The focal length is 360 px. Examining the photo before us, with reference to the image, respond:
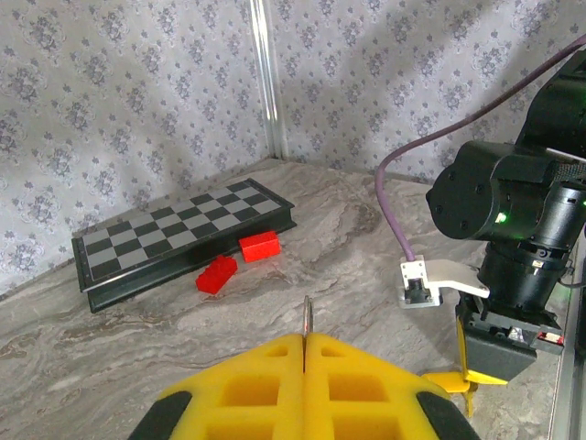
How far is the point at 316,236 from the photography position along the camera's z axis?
0.622 metres

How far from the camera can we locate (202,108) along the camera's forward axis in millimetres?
836

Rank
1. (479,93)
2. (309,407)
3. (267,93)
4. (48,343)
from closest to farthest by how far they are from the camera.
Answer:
1. (309,407)
2. (48,343)
3. (479,93)
4. (267,93)

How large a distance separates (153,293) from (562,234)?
50.4 cm

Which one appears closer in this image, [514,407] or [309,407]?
[309,407]

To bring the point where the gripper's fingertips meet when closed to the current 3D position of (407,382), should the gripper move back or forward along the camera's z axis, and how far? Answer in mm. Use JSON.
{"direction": "back", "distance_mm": 27}

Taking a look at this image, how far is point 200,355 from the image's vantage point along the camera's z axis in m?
0.427

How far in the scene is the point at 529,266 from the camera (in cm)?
27.8

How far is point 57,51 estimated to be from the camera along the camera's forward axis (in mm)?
586

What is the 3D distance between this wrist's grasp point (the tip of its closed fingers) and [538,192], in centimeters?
24.1

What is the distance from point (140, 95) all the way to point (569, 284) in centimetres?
78.1

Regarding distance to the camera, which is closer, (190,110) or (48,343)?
(48,343)

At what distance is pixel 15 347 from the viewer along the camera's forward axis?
18.49 inches

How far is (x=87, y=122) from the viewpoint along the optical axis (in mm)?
644

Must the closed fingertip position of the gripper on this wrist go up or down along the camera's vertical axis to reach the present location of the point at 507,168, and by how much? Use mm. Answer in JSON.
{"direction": "up", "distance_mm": 70}

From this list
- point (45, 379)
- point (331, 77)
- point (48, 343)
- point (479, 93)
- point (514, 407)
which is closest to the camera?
point (514, 407)

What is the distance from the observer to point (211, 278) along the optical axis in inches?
20.72

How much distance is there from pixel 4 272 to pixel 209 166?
0.457 metres

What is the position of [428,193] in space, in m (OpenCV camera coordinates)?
(0.105, -0.021, 0.287)

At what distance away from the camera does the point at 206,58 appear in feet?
2.671

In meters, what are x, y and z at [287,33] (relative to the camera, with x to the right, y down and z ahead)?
(-0.024, -0.461, 0.880)

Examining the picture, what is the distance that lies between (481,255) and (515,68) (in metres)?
0.363

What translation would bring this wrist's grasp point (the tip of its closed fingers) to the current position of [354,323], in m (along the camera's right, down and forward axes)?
(0.070, 0.092, 0.351)

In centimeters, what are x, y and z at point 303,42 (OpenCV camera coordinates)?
(1.5, -43.2, 86.8)

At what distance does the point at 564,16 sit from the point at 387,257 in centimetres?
48.0

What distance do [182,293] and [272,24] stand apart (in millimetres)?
710

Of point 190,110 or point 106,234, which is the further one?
point 190,110
